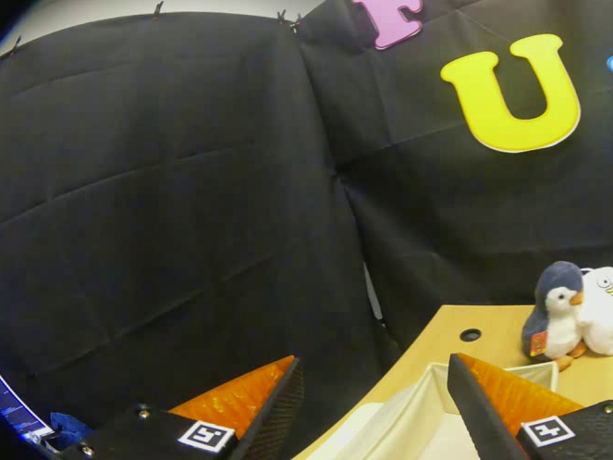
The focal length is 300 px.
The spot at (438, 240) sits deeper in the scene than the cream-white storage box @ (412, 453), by 20.2 inches.
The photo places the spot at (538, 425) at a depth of 2.0 inches.
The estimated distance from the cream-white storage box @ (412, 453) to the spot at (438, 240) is 25.8 inches.
